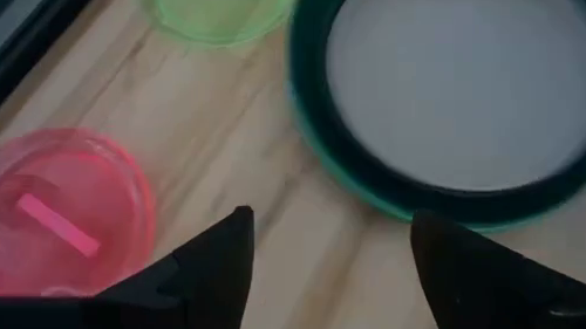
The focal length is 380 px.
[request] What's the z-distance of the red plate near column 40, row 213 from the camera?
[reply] 11.4 inches
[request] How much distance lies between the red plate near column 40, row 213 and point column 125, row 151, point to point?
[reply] 3.0 inches
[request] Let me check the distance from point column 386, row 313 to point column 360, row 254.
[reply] 1.8 inches
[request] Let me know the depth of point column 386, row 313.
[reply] 10.7 inches
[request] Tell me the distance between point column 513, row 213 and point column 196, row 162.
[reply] 9.2 inches
